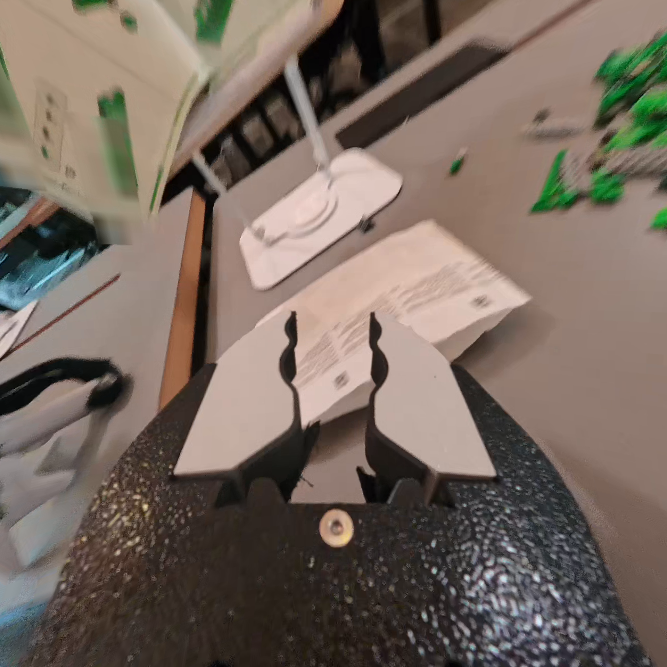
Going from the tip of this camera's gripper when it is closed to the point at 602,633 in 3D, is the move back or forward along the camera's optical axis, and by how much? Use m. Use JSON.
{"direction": "back", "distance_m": 0.102}

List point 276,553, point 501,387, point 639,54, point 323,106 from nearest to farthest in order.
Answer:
point 276,553
point 501,387
point 639,54
point 323,106

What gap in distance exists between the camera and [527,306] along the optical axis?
21.1 centimetres

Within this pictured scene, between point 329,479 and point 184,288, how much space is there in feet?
1.028

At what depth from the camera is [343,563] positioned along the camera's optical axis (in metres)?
0.045

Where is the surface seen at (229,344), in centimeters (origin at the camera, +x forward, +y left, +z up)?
(34.0, 12.6, -1.3)

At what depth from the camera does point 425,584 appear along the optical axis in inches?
1.70

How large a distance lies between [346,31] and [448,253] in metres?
1.605

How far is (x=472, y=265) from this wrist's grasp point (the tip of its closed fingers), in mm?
133

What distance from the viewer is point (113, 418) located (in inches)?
11.19

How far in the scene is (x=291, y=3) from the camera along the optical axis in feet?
0.851

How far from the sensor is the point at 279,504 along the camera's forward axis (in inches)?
2.15

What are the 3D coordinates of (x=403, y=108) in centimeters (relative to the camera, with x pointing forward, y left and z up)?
(43.3, -10.8, 34.8)

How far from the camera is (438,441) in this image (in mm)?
69

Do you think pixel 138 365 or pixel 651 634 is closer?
pixel 651 634

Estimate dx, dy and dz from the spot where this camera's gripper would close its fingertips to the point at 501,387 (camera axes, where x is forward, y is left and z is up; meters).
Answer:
(0.048, -0.115, -0.046)

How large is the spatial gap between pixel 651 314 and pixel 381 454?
21.8cm

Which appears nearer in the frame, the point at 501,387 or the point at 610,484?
the point at 610,484

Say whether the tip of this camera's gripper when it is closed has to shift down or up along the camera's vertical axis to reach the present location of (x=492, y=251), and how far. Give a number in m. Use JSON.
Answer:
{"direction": "up", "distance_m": 0.063}

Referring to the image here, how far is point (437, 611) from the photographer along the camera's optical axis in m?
0.041

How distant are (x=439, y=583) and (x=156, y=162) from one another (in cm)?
28.9

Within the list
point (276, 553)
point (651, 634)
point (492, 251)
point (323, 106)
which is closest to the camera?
point (276, 553)

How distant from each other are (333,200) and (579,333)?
310 millimetres

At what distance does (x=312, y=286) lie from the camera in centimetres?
29.4

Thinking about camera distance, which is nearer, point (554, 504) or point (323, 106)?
point (554, 504)

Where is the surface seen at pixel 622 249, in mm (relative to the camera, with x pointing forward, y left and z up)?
(201, -207, 60)

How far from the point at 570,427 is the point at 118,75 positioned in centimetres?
37.1
